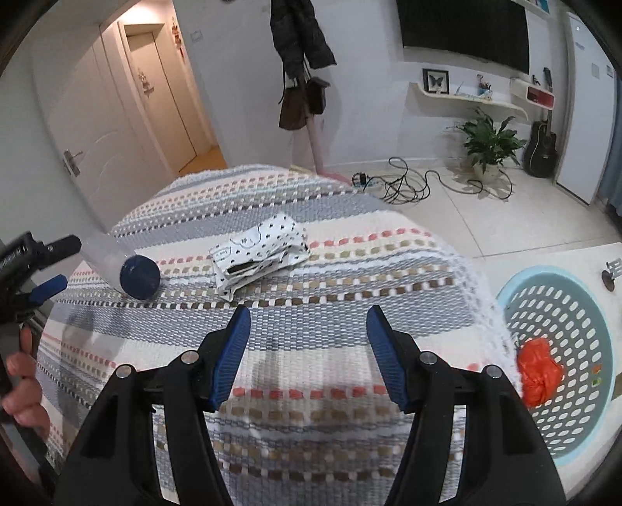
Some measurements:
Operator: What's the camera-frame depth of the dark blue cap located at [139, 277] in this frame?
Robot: Along the camera's viewing axis, the dark blue cap located at [139, 277] is 17.0 cm out.
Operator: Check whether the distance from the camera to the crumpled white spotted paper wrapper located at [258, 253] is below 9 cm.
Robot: No.
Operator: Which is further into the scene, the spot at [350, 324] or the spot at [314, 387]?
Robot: In this photo, of the spot at [350, 324] and the spot at [314, 387], the more distant one is the spot at [350, 324].
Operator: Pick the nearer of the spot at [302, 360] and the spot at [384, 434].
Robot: Of the spot at [384, 434] and the spot at [302, 360], the one nearer the lens is the spot at [384, 434].
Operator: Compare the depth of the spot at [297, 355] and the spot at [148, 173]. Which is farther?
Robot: Out of the spot at [297, 355] and the spot at [148, 173], the one further from the camera is the spot at [148, 173].
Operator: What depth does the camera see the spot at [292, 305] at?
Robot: Relative to the camera, the spot at [292, 305] sits at a depth of 17.4 cm.
